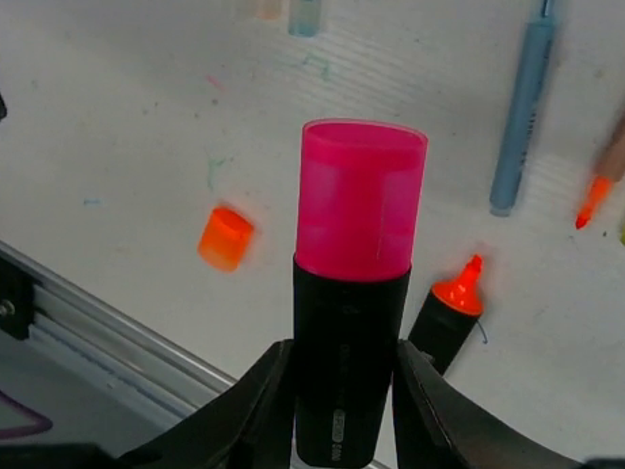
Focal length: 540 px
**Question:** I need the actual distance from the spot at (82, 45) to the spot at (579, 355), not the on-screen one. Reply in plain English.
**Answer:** Going straight from the spot at (82, 45) to the spot at (579, 355) covers 31.4 cm.

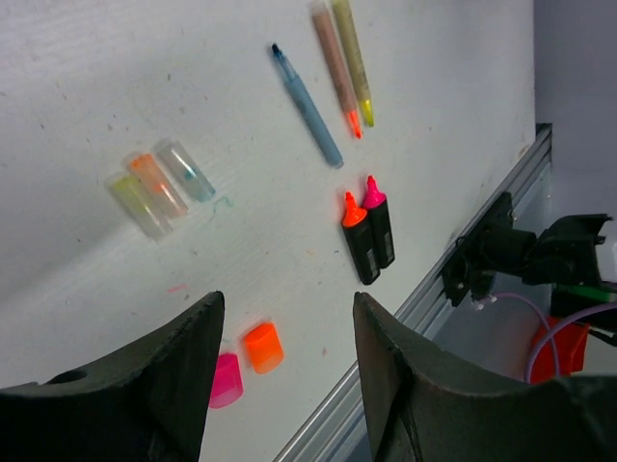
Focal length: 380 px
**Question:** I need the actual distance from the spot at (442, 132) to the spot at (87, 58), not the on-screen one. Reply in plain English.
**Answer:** Going straight from the spot at (442, 132) to the spot at (87, 58) covers 35.3 cm.

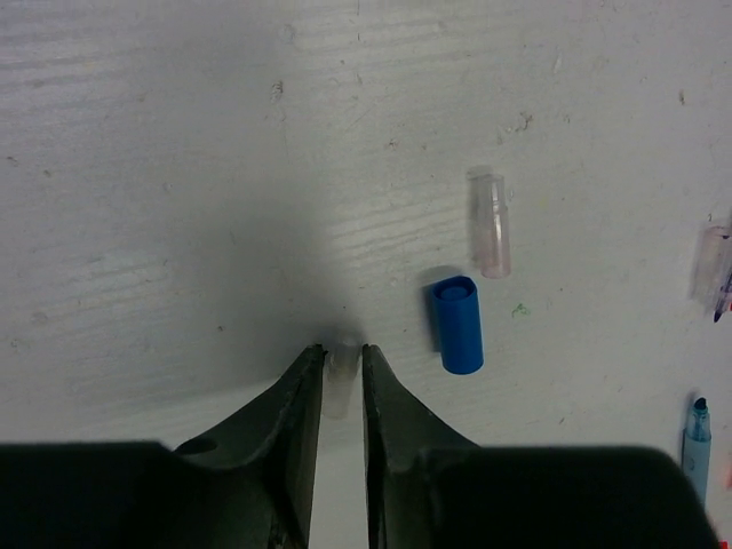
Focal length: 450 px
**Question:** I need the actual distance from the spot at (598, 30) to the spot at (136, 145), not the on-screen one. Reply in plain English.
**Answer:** Going straight from the spot at (598, 30) to the spot at (136, 145) covers 13.4 cm.

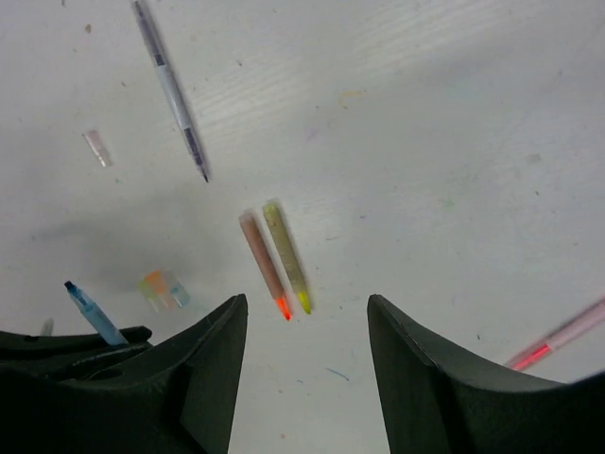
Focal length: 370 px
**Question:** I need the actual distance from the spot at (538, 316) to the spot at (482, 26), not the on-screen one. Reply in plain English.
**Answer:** Going straight from the spot at (538, 316) to the spot at (482, 26) covers 20.4 cm.

